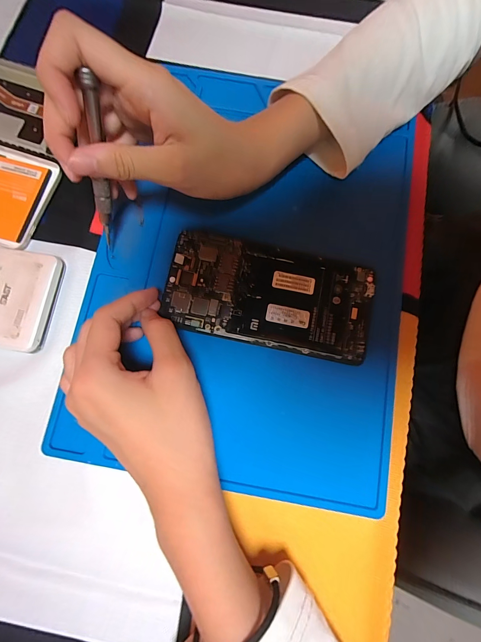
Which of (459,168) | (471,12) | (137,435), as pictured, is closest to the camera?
(137,435)

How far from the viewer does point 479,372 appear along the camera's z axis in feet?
0.98

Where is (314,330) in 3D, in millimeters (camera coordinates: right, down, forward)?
(53, 7, 212)

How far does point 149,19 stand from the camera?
0.923 ft

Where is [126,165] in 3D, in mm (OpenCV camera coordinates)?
(-64, -87, 168)

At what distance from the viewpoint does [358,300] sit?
216mm

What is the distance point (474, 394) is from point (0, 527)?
41.6 cm

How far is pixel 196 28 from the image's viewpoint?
276mm

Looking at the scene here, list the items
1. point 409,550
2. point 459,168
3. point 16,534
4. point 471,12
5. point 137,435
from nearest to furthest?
1. point 137,435
2. point 16,534
3. point 471,12
4. point 409,550
5. point 459,168

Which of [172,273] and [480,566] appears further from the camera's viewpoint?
[480,566]

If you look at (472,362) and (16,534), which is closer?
(16,534)

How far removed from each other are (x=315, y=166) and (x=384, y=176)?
5.4 cm

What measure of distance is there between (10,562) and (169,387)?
0.16 meters

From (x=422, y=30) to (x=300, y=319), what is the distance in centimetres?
22.3

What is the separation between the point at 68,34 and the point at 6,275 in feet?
0.50

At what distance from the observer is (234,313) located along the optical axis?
21.3cm

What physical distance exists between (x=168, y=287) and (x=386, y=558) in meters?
0.23

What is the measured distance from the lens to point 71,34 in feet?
0.44

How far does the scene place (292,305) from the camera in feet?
0.71

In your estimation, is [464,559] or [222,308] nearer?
[222,308]

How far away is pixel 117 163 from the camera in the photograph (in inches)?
6.54

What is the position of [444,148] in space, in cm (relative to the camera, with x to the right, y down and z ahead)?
(33.9, -28.6, 49.6)

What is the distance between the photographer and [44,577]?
0.19m
